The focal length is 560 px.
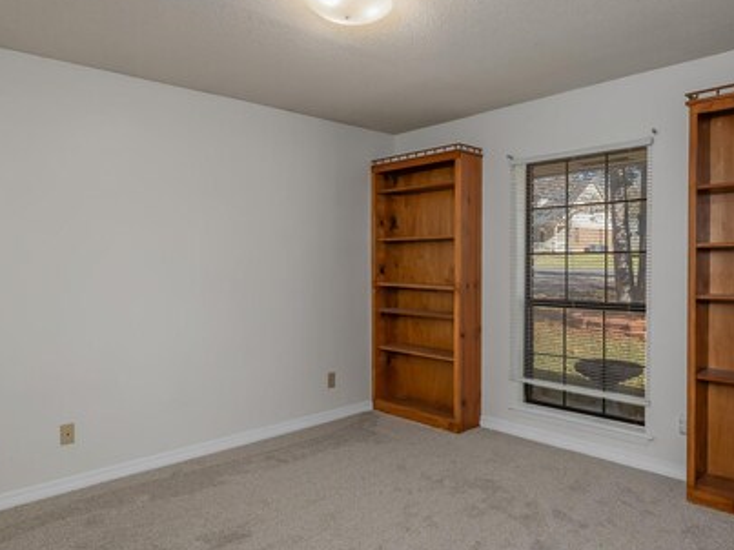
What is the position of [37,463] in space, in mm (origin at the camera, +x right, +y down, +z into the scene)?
(-1833, 1048, 3094)

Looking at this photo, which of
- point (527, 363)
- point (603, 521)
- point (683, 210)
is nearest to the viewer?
point (603, 521)

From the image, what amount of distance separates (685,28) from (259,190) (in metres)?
2.77

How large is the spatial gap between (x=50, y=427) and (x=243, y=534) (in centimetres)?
135

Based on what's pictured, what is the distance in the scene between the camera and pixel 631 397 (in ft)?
11.6

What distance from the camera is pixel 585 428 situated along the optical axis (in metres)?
3.77

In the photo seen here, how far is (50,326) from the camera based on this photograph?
10.3ft

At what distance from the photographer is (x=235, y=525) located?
274 cm

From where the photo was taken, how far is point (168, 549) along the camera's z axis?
2522 millimetres

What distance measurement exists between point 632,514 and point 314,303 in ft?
8.53

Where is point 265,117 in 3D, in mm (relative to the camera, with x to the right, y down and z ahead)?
(-753, -1163, 4117)

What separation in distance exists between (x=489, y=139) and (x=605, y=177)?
976 millimetres

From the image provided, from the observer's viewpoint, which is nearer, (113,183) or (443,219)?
(113,183)

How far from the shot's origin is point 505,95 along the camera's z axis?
3.89 meters

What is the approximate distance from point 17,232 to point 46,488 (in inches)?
56.6

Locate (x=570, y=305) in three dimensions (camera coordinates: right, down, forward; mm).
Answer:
(1414, 208, 3887)

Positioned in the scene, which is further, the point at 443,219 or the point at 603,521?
the point at 443,219

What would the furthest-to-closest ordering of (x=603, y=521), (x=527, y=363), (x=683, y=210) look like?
(x=527, y=363) > (x=683, y=210) > (x=603, y=521)

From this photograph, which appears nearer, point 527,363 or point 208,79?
point 208,79

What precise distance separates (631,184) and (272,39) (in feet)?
7.78

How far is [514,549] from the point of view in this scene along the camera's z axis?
252cm

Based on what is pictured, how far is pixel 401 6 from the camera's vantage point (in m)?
2.50

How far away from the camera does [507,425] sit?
4.21m
